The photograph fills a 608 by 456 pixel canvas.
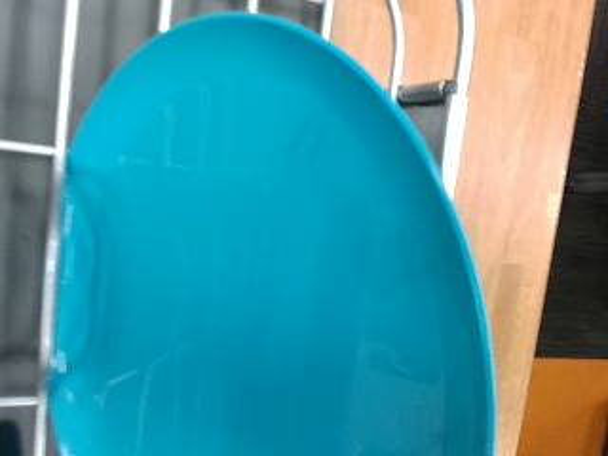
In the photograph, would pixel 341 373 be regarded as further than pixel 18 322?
No

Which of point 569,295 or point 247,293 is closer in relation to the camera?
point 247,293

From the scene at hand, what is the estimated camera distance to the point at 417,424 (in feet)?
0.405

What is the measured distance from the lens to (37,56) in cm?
21.3

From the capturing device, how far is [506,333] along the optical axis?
0.358 meters

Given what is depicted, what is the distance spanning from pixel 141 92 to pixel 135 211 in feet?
0.129

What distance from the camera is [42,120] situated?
8.51 inches

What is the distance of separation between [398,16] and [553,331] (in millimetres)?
1316

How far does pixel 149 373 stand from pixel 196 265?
0.146ft

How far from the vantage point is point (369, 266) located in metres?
0.135

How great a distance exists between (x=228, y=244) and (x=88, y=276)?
0.231 feet

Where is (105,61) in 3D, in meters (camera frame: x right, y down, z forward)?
(-0.079, -0.063, 0.222)

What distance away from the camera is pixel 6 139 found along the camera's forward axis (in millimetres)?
213

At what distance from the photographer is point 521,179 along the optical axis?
345 millimetres

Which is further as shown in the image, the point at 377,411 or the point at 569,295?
the point at 569,295

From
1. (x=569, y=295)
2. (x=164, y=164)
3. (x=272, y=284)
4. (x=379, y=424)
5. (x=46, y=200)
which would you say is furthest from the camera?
(x=569, y=295)

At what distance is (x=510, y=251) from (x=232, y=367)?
0.758 feet

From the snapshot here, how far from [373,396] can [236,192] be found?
0.067 metres

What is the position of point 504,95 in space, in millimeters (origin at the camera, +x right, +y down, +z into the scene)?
(108, -74, 332)

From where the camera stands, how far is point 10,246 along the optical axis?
0.716 ft

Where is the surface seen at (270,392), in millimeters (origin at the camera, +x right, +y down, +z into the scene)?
(-12, 45, 159)

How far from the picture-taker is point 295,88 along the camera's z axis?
0.142m

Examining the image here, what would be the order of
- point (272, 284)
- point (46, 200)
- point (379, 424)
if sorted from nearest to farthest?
point (379, 424) → point (272, 284) → point (46, 200)
